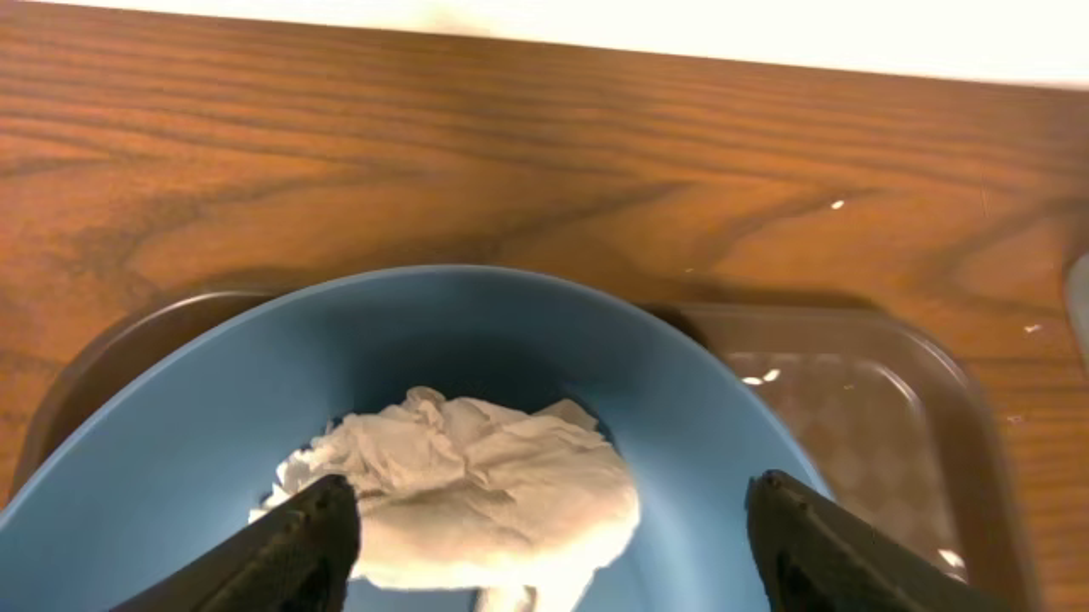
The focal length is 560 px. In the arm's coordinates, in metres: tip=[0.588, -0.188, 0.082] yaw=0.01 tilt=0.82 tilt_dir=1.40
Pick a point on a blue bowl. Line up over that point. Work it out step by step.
Blue bowl: pixel (507, 337)
Spot straight below the gripper: (503, 502)
Error right in the picture ~ -0.002 m
Error up in the picture ~ 0.043 m
Picture right, in the arm's axes = (cos(yaw), sin(yaw)) = (cos(0.01), sin(0.01)) = (1.000, 0.010)
Picture up, in the arm's axes = (-sin(yaw), cos(yaw)) = (-0.010, 1.000)
Move = error right * picture right + error up * picture up = -0.002 * (1.000, 0.010) + 0.043 * (-0.010, 1.000) = (-0.002, 0.043) m
Target = tip + move = (0.588, -0.188) + (-0.002, 0.043) = (0.586, -0.145) m
Distance to move = sqrt((-0.002)**2 + 0.043**2) = 0.043 m
Lined up already (within 0.02 m)? 0.043 >= 0.02, so no
